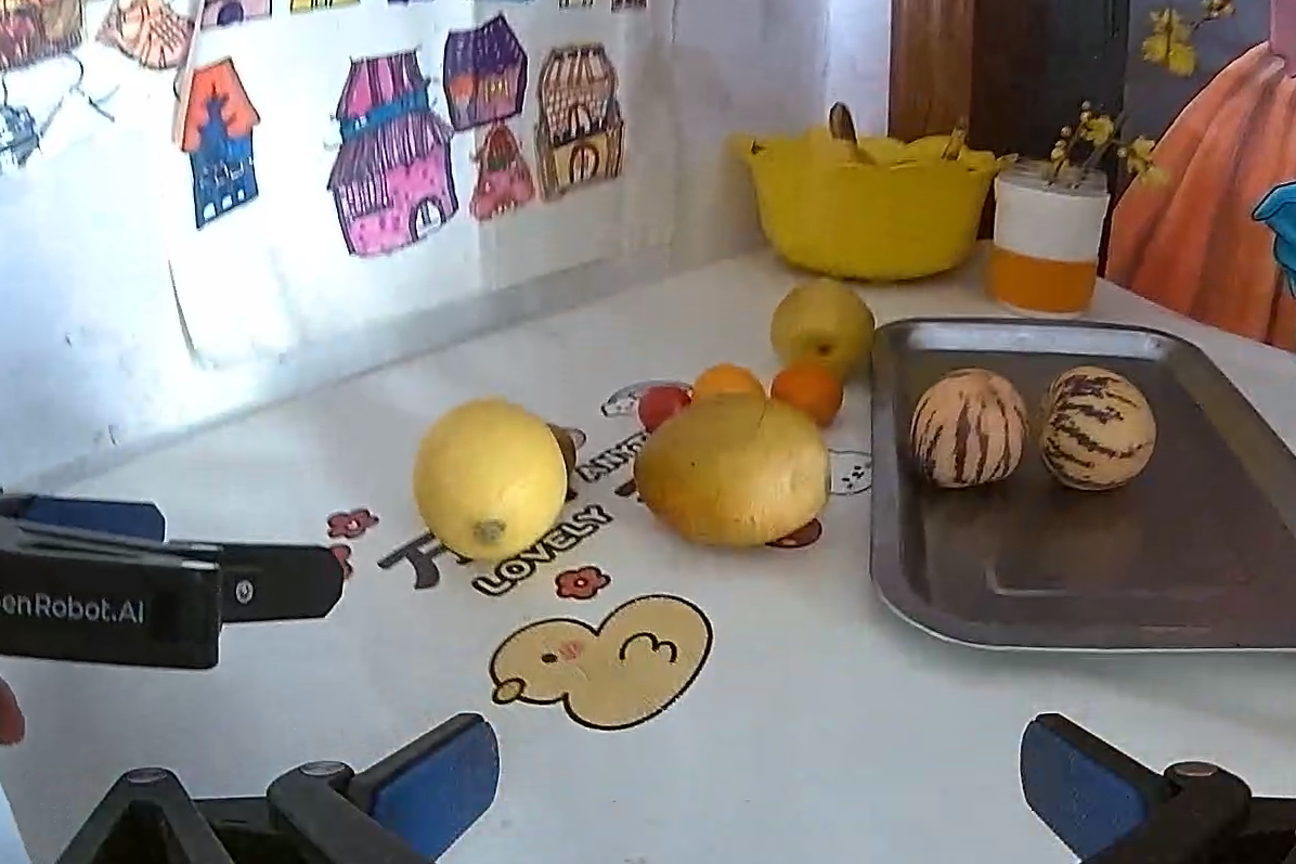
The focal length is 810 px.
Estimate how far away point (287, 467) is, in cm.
31.9
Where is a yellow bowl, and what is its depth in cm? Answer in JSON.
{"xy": [891, 216], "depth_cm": 52.3}
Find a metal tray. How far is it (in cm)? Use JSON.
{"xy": [1222, 549], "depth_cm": 28.3}
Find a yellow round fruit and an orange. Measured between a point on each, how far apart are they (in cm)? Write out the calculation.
Yellow round fruit: pixel (488, 471), depth ≈ 25.3 cm
Orange: pixel (825, 392), depth ≈ 36.5 cm
Gap across the image ≈ 12.5 cm
Depth gap = 36.5 − 25.3 = 11.2 cm
Total distance = √(gap across the image² + depth gap²) = √(12.5² + 11.2²) = 16.8 cm
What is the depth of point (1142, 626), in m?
0.232
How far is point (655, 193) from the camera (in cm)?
54.9
